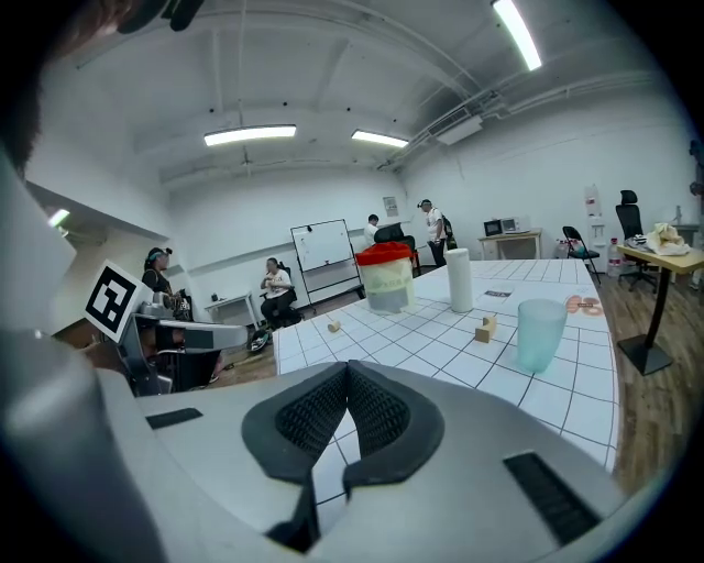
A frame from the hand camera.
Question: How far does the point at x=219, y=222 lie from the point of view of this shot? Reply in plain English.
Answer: The point at x=219, y=222 sits about 2.71 m away.

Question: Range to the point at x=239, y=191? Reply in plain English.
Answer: I'd say 2.82 m.

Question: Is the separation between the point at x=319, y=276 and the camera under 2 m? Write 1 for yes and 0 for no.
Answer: 0

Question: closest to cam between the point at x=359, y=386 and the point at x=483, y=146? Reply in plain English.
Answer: The point at x=359, y=386, by the look of it.

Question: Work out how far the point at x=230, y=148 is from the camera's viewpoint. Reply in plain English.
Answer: It's roughly 2.13 m from the lens.

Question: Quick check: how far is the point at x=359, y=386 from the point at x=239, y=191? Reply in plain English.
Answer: Roughly 4.01 m.

